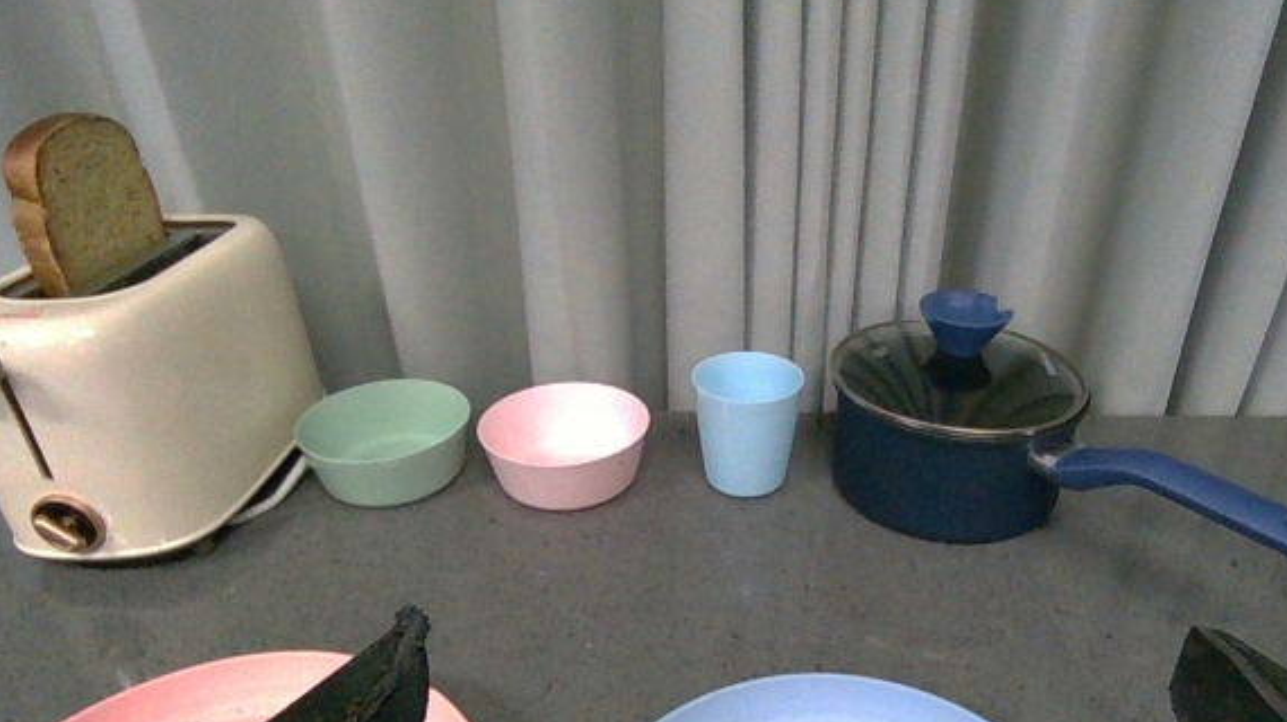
Which direction, right or left, is a sideways-moving arm going if it passes over the cream toaster before the light blue cup?
Right

Cropping away the half of the image with the dark blue saucepan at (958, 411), which half would be kept, right or left?
Left

To widen the gap between the light blue cup and the cream toaster by nudging only the cream toaster, which side of the cream toaster do you touch, right or left, in the camera's view?
Right

Splitting the image down the middle and listing items per half, on which half's list, right or left, does the dark blue saucepan appear?
Right

